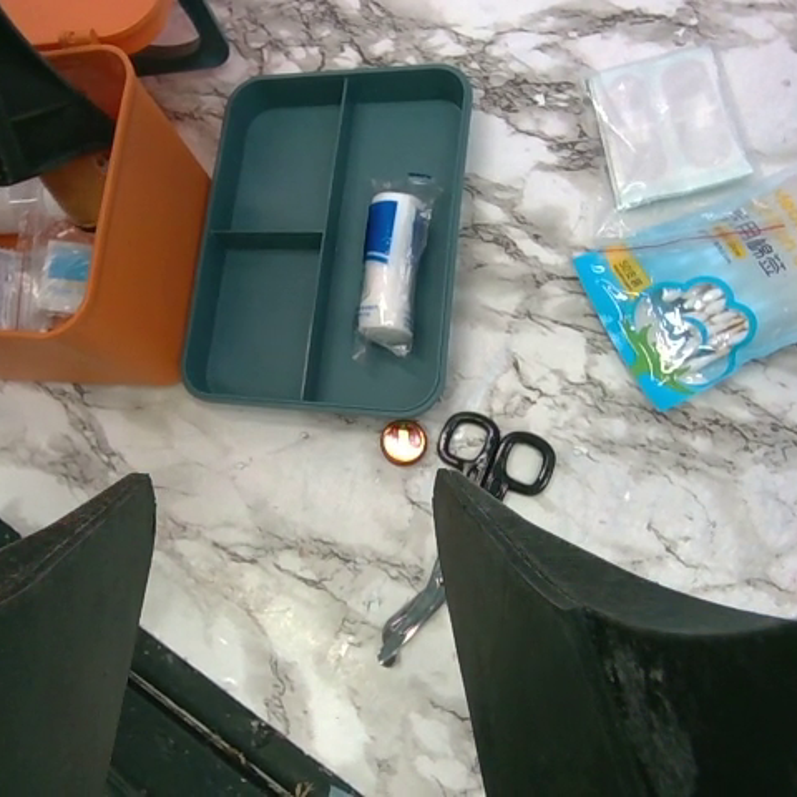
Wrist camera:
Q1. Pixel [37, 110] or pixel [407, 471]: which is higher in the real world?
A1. Of pixel [37, 110] and pixel [407, 471], pixel [37, 110] is higher.

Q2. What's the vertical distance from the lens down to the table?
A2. The lens's height over the table is 37.0 cm.

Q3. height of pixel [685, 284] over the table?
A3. Measured up from the table, pixel [685, 284] is at 1.5 cm.

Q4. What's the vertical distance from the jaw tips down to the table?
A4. To bring its tips level with the table, the hand must descend 22.8 cm.

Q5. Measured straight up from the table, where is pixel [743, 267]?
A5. Measured up from the table, pixel [743, 267] is at 1.6 cm.

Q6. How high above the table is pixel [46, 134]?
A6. Measured up from the table, pixel [46, 134] is at 13.9 cm.

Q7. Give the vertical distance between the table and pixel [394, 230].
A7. Relative to the table, the height of pixel [394, 230] is 3.1 cm.

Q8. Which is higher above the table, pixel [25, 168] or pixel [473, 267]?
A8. Of pixel [25, 168] and pixel [473, 267], pixel [25, 168] is higher.

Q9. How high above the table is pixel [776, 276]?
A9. Relative to the table, the height of pixel [776, 276] is 1.6 cm.

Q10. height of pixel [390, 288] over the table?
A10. Measured up from the table, pixel [390, 288] is at 3.1 cm.

